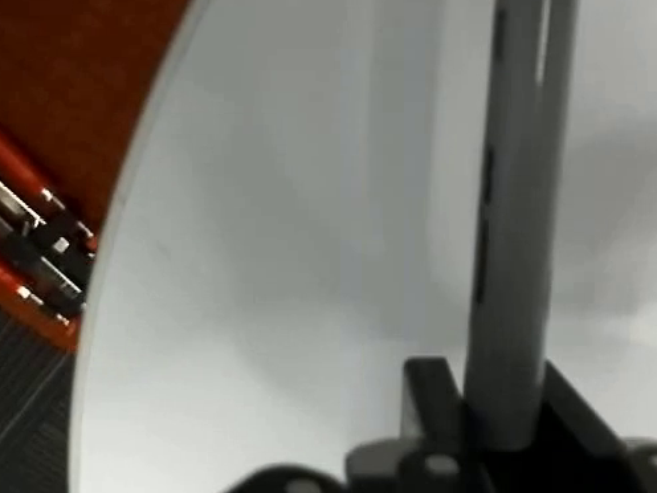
est. distance the surface at (264, 367) to the surface at (360, 379): 0.021 metres.
the surface at (421, 411)-the surface at (264, 367) closer to camera: The surface at (421, 411).
farther object (the surface at (111, 391) | the surface at (541, 89)): The surface at (111, 391).
the surface at (360, 379) rearward offset from the surface at (651, 455): 0.078 metres.
the surface at (639, 391) depth: 0.205 metres.
the surface at (421, 411) to the surface at (639, 391) dist: 0.079 metres.
range the surface at (541, 89) to the surface at (111, 391): 0.119 metres.
